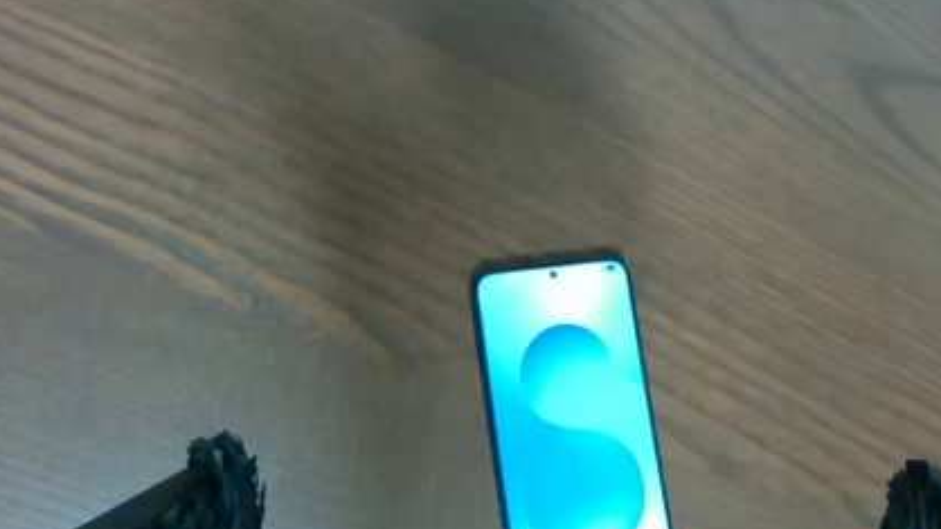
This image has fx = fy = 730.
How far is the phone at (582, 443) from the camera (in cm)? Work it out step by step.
Physical size ≈ 7.4 cm
Opposite edges: (494, 456), (655, 433)
Size in pixels = sqrt((655 - 494)^2 + (456 - 433)^2) = 163 px
Distance = focal length * physical size / size in pixels = 730 * 7.4 / 163 = 33.1 cm
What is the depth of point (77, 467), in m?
0.260
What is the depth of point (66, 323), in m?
0.268
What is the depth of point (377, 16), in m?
0.335
